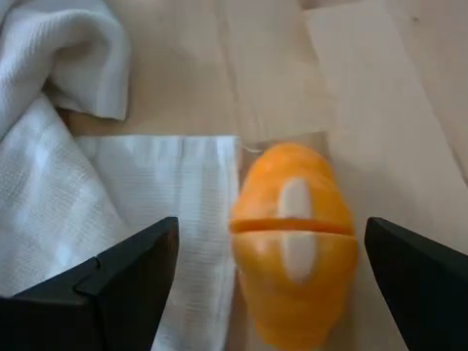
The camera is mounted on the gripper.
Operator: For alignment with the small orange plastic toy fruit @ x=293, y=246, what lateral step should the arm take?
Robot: 0.1 in to the right
